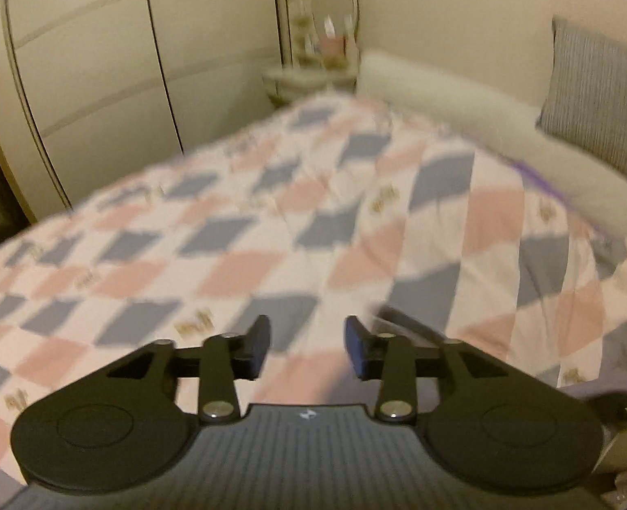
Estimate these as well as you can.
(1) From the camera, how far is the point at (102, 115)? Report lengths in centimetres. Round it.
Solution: 116 cm from the camera.
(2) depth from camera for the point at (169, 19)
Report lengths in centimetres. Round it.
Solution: Roughly 109 cm.
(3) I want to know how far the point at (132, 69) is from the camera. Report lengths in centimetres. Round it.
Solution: Roughly 114 cm.
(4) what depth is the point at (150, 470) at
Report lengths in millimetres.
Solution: The depth is 39 mm.
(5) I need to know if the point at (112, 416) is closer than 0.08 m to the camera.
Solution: yes
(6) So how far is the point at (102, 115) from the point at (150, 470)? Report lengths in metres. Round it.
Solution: Around 1.73 m.
